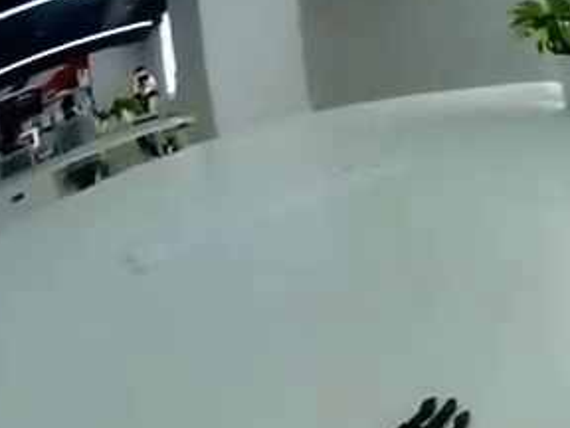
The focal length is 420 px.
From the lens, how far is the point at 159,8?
4522 millimetres

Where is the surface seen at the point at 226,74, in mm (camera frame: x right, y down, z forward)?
(-402, -875, 2555)

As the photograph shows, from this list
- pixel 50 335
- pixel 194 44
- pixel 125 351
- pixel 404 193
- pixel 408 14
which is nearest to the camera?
pixel 125 351

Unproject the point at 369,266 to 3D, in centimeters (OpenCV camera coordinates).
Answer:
(5.1, 3.2, 25.1)

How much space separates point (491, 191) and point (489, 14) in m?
2.129

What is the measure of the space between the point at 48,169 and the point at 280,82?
154.4cm

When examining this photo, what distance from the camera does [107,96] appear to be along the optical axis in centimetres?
463.0

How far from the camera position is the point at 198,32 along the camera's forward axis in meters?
2.446

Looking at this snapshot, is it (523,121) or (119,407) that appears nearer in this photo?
(119,407)

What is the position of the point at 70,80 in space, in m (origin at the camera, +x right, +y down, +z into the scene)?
(-2.625, -1.630, 4.375)

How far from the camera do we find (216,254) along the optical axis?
31.9cm

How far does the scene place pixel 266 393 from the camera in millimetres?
168

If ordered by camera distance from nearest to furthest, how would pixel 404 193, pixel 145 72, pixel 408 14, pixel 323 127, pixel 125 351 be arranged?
pixel 125 351 < pixel 404 193 < pixel 323 127 < pixel 408 14 < pixel 145 72

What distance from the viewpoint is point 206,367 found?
19.3cm

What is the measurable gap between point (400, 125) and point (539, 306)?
551 millimetres

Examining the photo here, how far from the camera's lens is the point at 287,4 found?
2.598 metres

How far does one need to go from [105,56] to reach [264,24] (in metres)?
2.896

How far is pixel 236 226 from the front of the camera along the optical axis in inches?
14.36

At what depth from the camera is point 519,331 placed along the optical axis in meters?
0.163

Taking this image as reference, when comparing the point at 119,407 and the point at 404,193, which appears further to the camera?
the point at 404,193

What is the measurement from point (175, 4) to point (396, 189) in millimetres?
2834

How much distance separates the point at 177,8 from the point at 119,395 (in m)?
2.951

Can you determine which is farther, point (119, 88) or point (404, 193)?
point (119, 88)
